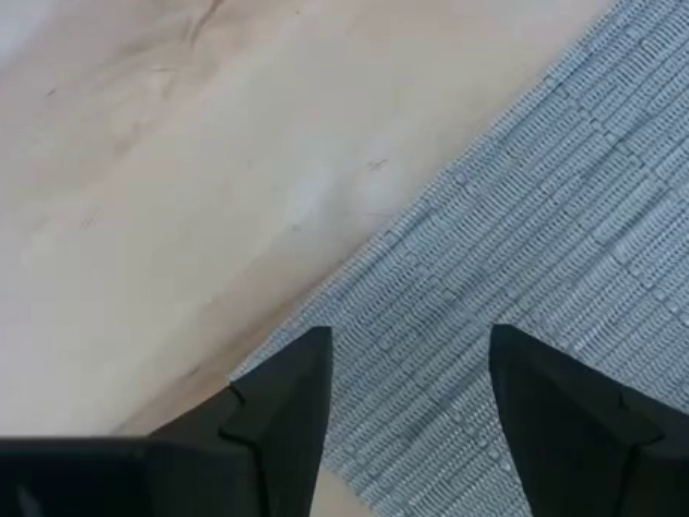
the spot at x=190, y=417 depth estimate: 66 mm
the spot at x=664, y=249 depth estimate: 112 mm
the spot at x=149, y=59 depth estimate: 130 mm
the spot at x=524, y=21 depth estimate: 118 mm
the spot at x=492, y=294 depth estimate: 116 mm
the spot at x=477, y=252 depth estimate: 117 mm
